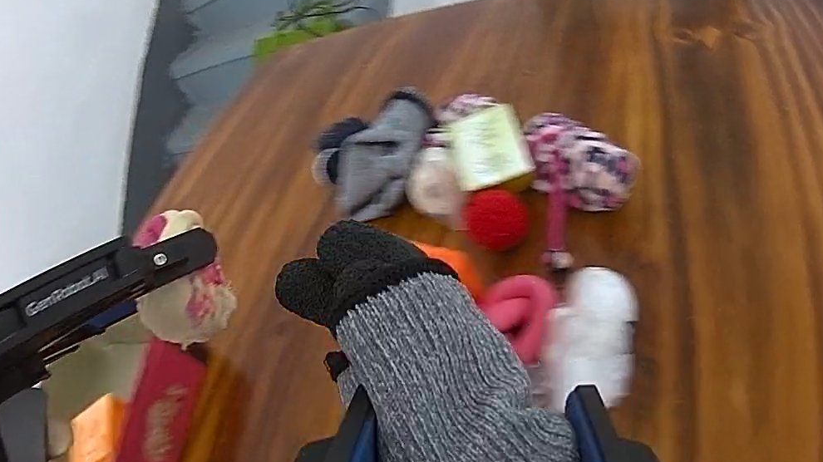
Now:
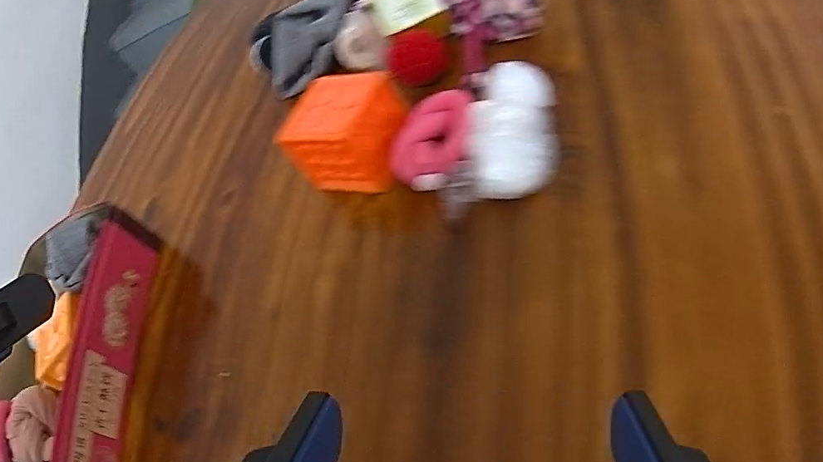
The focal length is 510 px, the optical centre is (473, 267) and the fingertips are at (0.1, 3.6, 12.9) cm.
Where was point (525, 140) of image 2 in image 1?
[603, 360]
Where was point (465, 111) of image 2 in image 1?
[545, 312]
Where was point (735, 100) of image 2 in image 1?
[814, 319]
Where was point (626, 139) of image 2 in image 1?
[702, 356]
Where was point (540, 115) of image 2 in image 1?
[620, 333]
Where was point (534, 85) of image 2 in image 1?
[618, 296]
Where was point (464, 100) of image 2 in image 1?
[544, 293]
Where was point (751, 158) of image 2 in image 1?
[820, 391]
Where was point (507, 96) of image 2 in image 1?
[589, 308]
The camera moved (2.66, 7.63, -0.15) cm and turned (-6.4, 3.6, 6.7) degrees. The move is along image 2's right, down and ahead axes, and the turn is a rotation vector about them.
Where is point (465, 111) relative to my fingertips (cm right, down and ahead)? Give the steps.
In image 1: (545, 312)
Lens distortion: small
Without the rotation = (545, 312) rotated by (6.4, -3.6, -6.7) degrees = (514, 248)
Parallax in y = 248 − 111 = 137 px
Pixels from centre = 248 − 267 = -19 px
Depth = (focal length × move down − pixels from centre × move ahead) / parallax = (510 × 7.63 − (-19) × (-0.15)) / 137 = (3891.3 − 2.85) / 137 = 3888.45 / 137 = 28.4 cm
Right of the camera ≈ -0.5 cm
Down from the camera ≈ -9.0 cm
From the fingertips = (right, down, depth) − fingertips = (-0.5, -9.0, 28.4) − (0.1, 3.6, 12.9) = (-0.6, -12.6, 15.5) cm
Between the fingers? no
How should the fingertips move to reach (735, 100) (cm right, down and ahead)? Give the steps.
In image 1: (814, 319)
Lens distortion: too large to triangulate
Depth ≈ 25.4 cm
Right of the camera ≈ 15.0 cm
Down from the camera ≈ -9.6 cm
From the fingertips = (right, down, depth) − fingertips = (15.0, -9.6, 25.4) − (0.1, 3.6, 12.9) = (14.9, -13.2, 12.5) cm
Between the fingers? no
